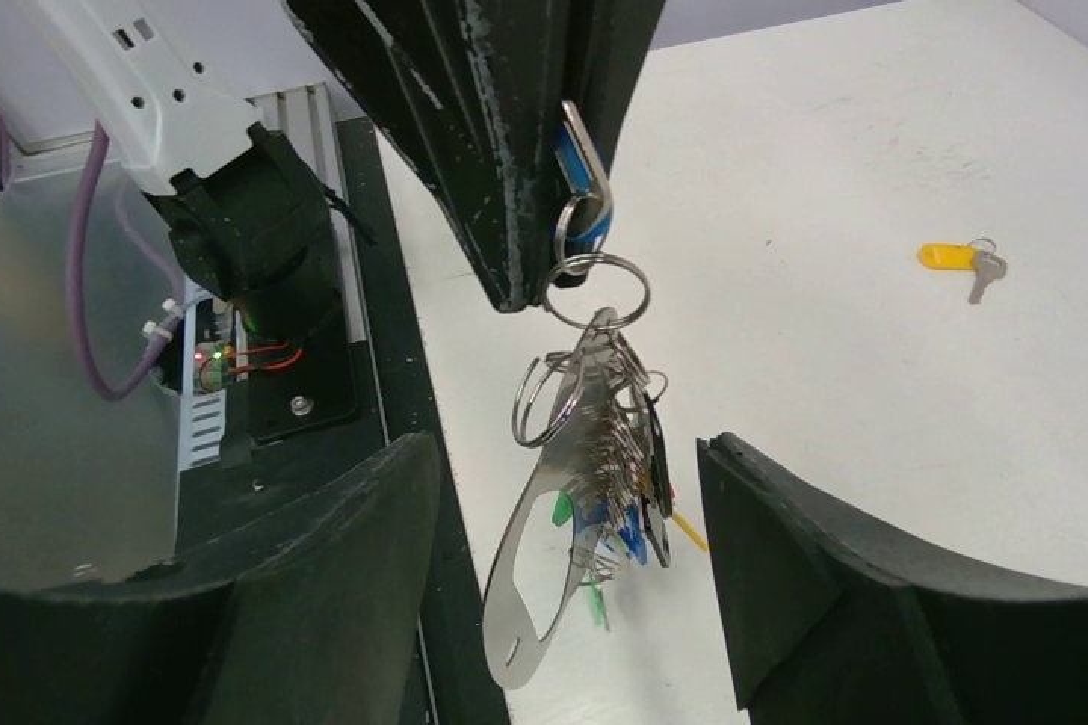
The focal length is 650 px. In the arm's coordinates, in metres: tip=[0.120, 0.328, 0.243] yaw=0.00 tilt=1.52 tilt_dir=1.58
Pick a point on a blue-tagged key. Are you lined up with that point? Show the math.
Blue-tagged key: at (579, 169)
Going straight down, the gripper lands at: (595, 671)
Offset right in the picture ≈ 0.005 m, ignoring height (the point only appears left of the landing spot because of the viewpoint)
Offset up in the picture ≈ 0.021 m
Picture right, in the arm's axes = (cos(yaw), sin(yaw)) = (cos(0.00), sin(0.00)) = (1.000, 0.000)
Picture up, in the arm's axes = (-sin(yaw), cos(yaw)) = (0.000, 1.000)
Move = offset right · picture right + offset up · picture up = 0.005 · (1.000, 0.000) + 0.021 · (0.000, 1.000) = (0.005, 0.021) m
Target = tip + move = (0.120, 0.328) + (0.005, 0.021) = (0.125, 0.349) m
Distance to move = √(0.005² + 0.021²) = 0.022 m
Lined up (within 0.02 m)? 0.022 ≥ 0.02, so no
